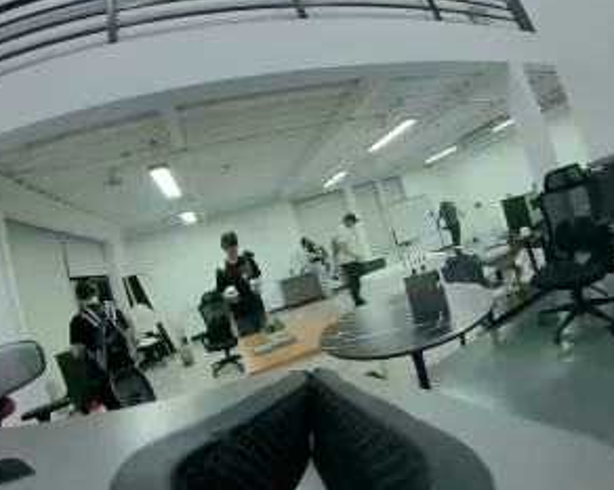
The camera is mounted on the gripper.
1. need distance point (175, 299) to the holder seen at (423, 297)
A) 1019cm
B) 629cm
B
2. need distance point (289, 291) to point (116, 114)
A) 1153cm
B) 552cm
B
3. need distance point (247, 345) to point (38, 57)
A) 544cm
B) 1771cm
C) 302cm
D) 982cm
C
